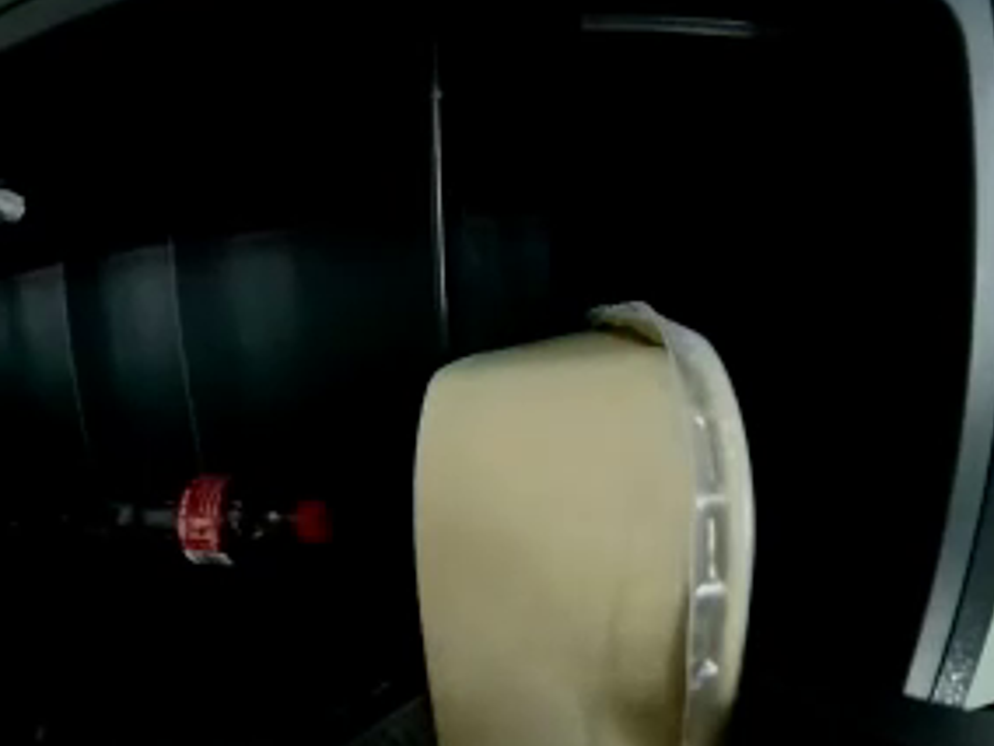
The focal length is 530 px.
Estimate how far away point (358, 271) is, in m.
0.389
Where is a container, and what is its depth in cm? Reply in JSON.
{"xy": [561, 586], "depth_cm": 7.6}
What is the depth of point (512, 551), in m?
0.077
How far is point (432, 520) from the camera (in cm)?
7.9
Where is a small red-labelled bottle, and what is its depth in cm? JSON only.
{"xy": [218, 523], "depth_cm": 29.1}
